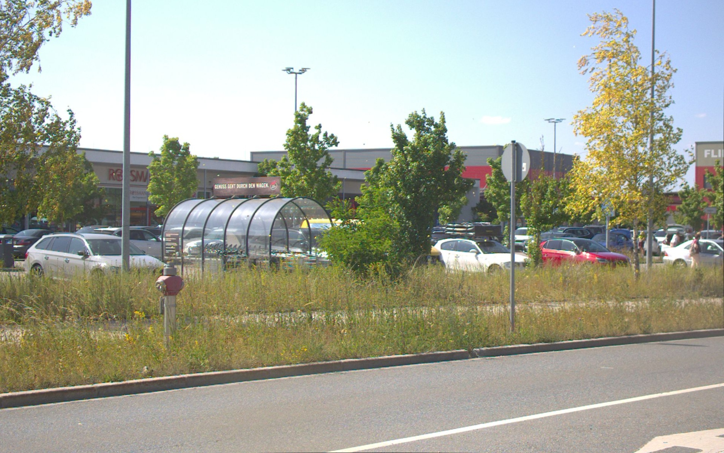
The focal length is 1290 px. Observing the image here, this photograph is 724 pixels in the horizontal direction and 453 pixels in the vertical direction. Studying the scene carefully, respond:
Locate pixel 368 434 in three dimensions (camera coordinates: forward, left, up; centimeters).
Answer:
(936, -6, -153)

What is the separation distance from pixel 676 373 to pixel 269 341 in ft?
14.6

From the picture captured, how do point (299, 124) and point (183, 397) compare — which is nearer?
point (183, 397)

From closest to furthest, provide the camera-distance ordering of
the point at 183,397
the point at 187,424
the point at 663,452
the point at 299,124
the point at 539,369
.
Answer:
1. the point at 663,452
2. the point at 187,424
3. the point at 183,397
4. the point at 539,369
5. the point at 299,124

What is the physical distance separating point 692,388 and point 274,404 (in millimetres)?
4017

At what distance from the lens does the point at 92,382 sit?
11.8 meters

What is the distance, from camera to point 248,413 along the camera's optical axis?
1039 centimetres

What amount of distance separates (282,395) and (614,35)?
2334cm

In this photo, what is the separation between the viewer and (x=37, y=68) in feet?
68.2

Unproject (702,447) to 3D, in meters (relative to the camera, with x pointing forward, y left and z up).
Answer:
(8.86, -2.35, -1.54)

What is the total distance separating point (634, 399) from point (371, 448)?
355cm

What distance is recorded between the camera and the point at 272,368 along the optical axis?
1311 centimetres

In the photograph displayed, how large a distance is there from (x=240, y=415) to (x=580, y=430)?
274cm

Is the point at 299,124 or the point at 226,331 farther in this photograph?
the point at 299,124

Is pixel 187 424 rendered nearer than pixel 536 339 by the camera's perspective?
Yes

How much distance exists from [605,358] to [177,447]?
312 inches

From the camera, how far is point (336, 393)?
1177 cm

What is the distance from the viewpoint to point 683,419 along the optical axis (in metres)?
10.1

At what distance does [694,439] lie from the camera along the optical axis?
9134 mm

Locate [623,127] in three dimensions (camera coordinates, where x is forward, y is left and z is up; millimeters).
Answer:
(33264, -6780, 2401)

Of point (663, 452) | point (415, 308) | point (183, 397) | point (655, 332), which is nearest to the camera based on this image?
point (663, 452)

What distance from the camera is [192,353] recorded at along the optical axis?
13.1m

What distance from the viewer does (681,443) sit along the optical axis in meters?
9.06
